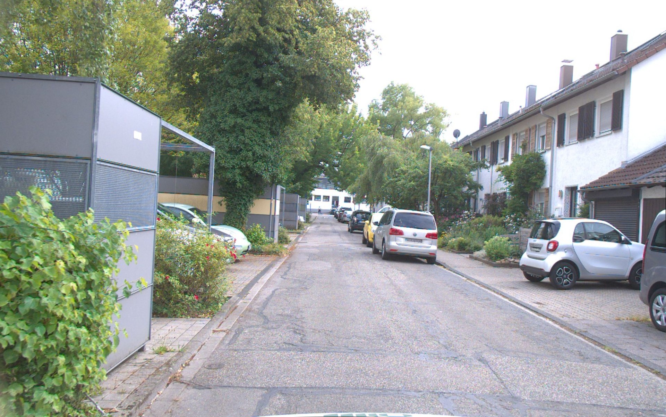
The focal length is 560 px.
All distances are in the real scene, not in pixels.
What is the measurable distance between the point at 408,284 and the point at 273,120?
839cm

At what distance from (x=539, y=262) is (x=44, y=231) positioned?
1195 cm

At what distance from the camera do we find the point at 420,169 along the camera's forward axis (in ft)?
97.1

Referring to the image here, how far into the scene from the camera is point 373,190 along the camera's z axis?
35.5 metres

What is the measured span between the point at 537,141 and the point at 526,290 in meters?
14.1

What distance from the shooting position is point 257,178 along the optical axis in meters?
18.6

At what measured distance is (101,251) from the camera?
127 inches

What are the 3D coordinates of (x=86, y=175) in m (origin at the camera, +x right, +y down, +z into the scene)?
(-1.84, -0.20, 4.08)

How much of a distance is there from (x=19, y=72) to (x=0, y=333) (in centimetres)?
216

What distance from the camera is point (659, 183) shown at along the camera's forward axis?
13.4 meters

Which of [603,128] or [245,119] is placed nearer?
[245,119]

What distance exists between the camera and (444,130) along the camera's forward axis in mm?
79229

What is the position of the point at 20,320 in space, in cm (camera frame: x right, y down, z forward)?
(-157, 54, 277)

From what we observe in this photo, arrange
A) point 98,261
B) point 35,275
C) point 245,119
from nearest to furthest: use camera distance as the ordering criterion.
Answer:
point 35,275
point 98,261
point 245,119

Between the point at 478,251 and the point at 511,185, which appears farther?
the point at 511,185

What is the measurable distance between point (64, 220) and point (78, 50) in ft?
9.58

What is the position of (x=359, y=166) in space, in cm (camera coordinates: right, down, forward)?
(204, -358, 5440)

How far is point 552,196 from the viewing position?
74.7 ft

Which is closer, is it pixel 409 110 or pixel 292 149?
pixel 292 149

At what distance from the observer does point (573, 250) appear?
1259 cm

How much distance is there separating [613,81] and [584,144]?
2610 mm

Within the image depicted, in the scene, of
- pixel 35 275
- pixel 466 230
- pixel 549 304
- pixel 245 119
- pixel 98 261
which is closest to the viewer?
pixel 35 275

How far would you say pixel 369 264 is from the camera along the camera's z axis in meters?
16.2
